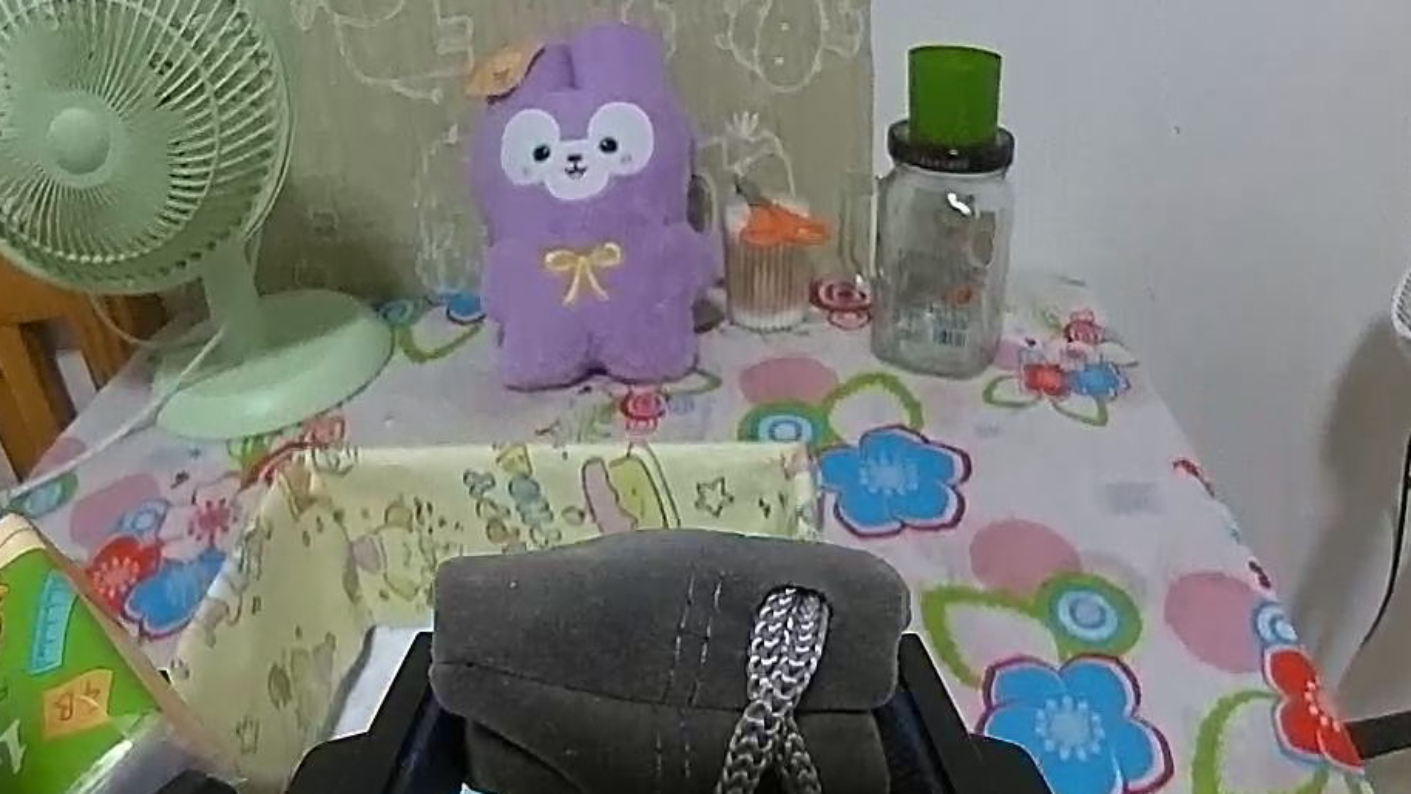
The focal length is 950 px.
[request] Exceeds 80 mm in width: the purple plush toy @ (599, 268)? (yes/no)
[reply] yes
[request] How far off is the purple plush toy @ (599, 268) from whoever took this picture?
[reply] 535 mm
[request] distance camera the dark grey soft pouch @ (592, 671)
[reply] 92 mm
